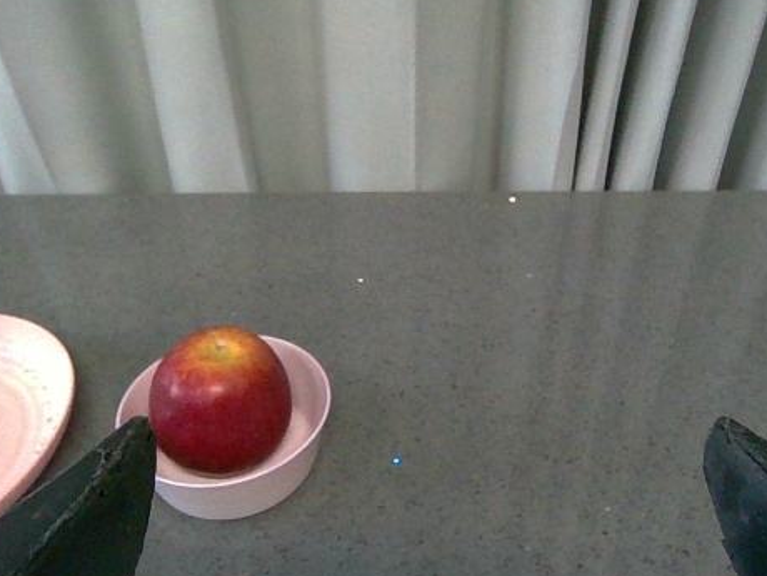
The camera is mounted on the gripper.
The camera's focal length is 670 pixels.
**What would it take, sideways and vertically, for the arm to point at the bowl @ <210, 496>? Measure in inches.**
3.7 in to the left / 7.8 in down.

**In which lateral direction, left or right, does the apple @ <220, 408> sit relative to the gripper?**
Left.

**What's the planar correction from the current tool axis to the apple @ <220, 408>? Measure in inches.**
3.5 in to the left / 6.1 in down.

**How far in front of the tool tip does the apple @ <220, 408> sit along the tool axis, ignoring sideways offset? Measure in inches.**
7.5 in.

